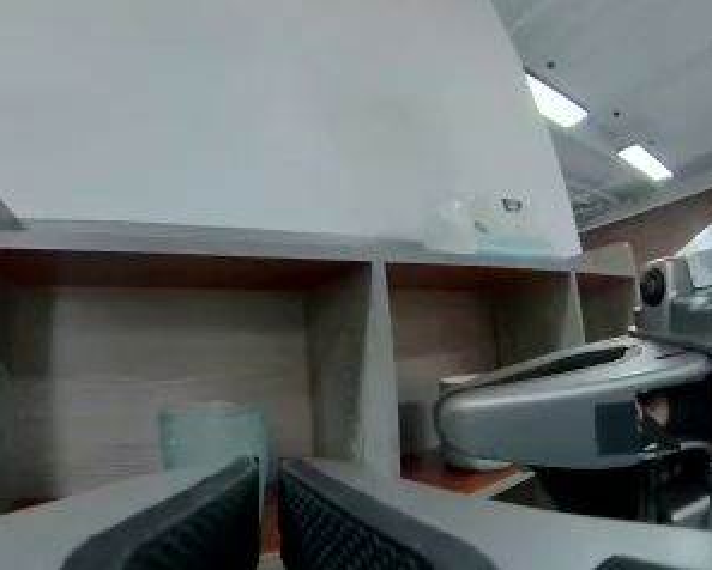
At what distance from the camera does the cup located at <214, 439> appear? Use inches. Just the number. 7.6
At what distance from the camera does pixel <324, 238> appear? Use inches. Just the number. 16.3
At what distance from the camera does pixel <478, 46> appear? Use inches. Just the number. 29.8
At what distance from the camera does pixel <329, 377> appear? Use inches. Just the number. 13.4
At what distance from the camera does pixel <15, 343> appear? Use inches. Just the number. 9.0
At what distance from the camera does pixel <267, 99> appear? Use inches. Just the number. 16.8
